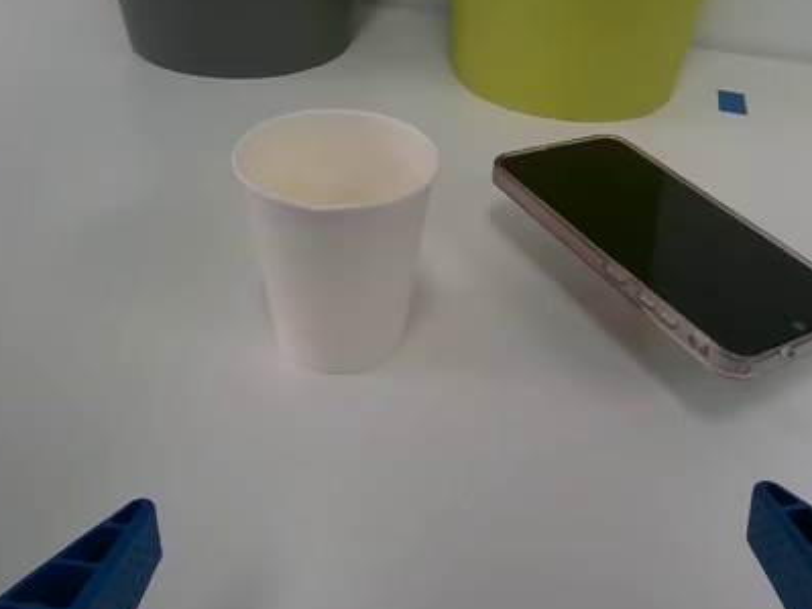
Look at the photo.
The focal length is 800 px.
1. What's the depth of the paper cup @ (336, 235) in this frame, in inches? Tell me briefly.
From the viewpoint of this photo, the paper cup @ (336, 235) is 10.2 in away.
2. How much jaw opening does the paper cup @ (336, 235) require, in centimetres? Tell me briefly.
To fit around the paper cup @ (336, 235), the fingers should spread 5.8 cm.
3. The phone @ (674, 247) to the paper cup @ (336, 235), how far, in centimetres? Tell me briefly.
The Euclidean distance from the phone @ (674, 247) to the paper cup @ (336, 235) measures 14.8 cm.
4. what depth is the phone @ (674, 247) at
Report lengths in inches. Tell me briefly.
In camera coordinates, the phone @ (674, 247) has a depth of 13.1 in.
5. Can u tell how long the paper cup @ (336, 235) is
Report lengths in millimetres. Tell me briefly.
In the real world, the longest dimension of the paper cup @ (336, 235) is about 101 mm.
